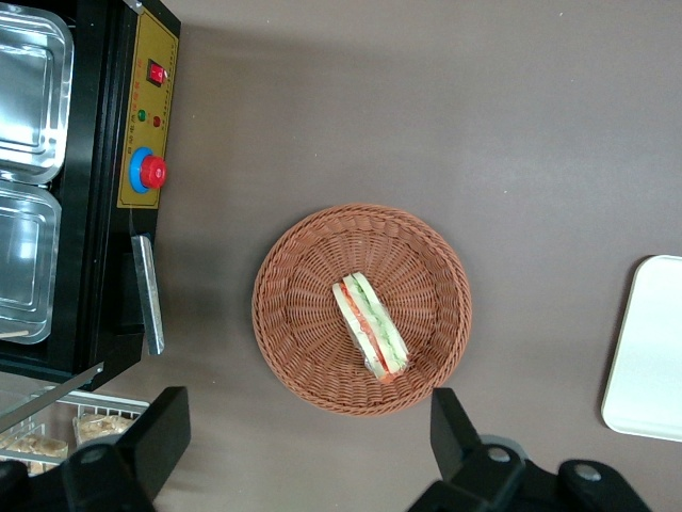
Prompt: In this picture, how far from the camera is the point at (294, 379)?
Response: 582 mm.

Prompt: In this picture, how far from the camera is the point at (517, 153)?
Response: 557 mm.

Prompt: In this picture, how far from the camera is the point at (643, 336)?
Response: 580 mm.

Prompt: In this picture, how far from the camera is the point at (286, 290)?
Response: 596 mm.

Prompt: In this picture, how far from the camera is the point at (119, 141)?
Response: 471 mm.

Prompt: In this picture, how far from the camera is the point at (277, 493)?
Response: 659 mm.

